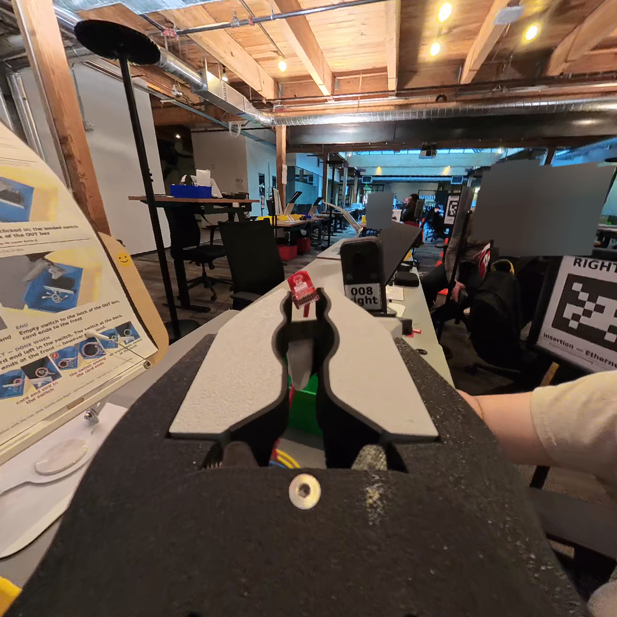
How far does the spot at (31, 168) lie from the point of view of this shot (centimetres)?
Roughly 36.7 cm

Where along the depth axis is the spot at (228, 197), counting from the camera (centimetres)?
Roughly 304.5 cm

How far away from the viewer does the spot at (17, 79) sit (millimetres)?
Roughly 3043 mm

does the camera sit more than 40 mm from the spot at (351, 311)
Yes

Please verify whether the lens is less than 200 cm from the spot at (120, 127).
No

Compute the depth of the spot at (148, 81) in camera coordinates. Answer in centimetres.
Roughly 458.6 cm

